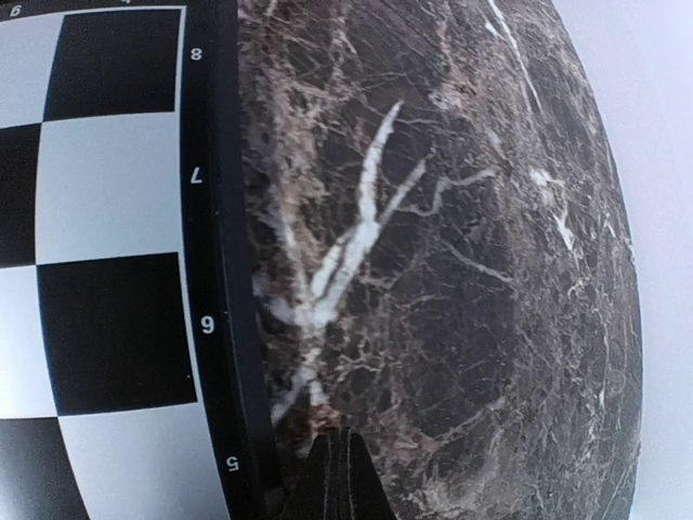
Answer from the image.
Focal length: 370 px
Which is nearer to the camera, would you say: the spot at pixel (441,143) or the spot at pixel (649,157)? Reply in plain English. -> The spot at pixel (441,143), it seems.
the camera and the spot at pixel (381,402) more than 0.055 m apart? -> yes
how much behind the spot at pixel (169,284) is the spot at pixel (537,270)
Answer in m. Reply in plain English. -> Something like 0.063 m.
